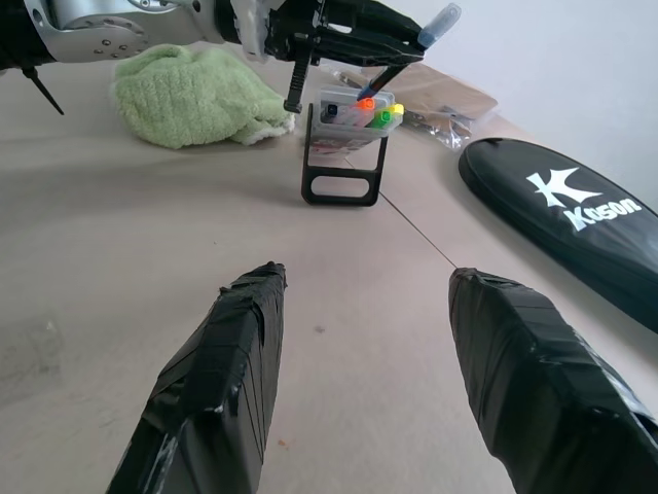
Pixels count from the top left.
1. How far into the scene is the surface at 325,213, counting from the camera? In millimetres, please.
Depth: 397 millimetres.
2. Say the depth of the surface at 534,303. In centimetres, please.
About 7.4 centimetres from the camera.
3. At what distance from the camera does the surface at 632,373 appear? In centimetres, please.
I'd estimate 32.9 centimetres.
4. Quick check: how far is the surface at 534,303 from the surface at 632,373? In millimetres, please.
It's about 346 millimetres.
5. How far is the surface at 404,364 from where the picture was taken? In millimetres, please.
The surface at 404,364 sits about 284 millimetres away.
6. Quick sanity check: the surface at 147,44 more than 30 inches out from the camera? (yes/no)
No.
